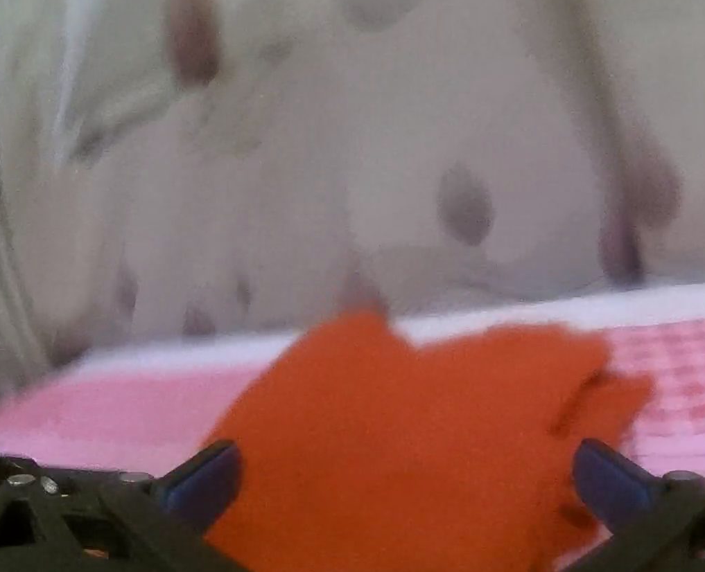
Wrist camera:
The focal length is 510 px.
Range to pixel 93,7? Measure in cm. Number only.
61.0

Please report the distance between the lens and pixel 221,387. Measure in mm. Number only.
474

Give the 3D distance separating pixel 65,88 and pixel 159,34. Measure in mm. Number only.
238

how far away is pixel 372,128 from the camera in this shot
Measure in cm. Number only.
50.3

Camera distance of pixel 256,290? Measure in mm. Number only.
607

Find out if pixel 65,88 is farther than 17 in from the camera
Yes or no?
yes

